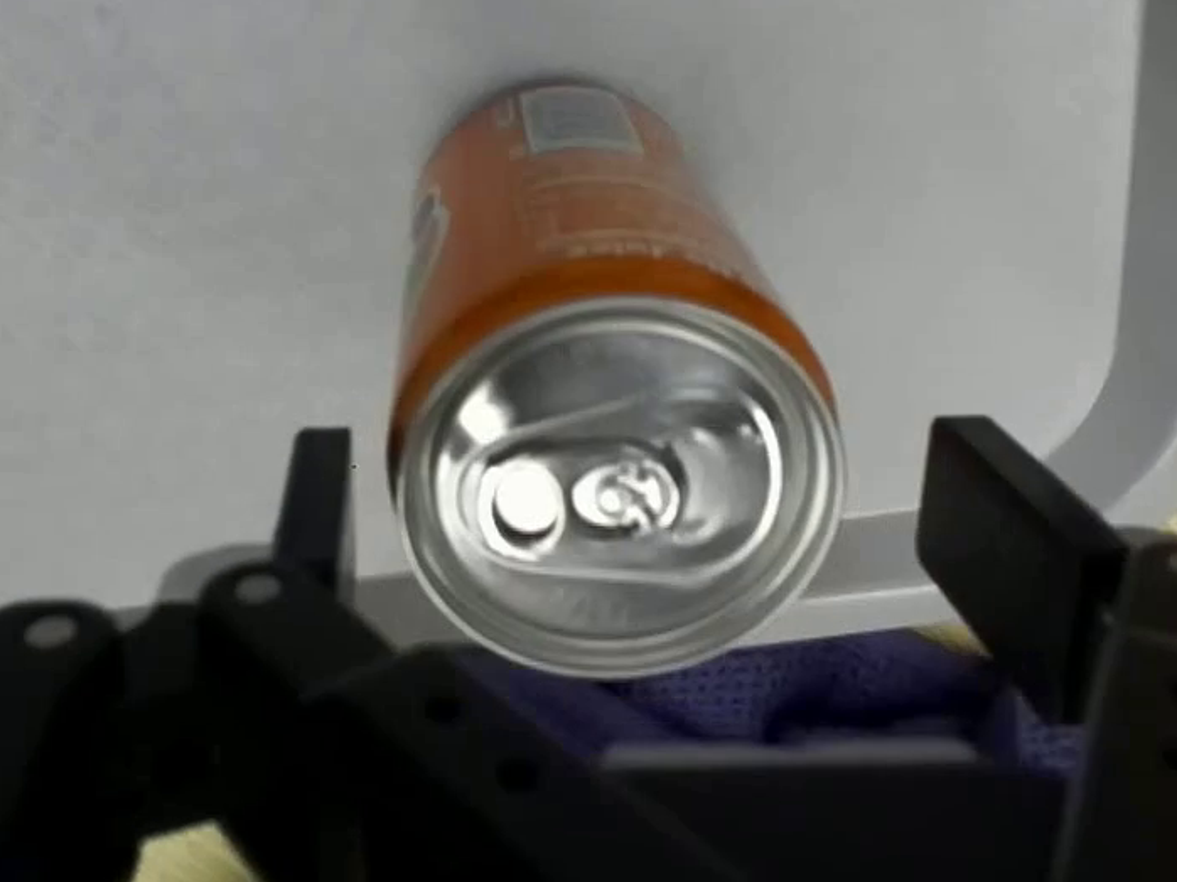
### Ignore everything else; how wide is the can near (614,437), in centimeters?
5.1 cm.

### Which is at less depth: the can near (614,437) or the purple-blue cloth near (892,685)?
The can.

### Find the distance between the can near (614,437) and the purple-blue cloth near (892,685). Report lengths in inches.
6.9 in.

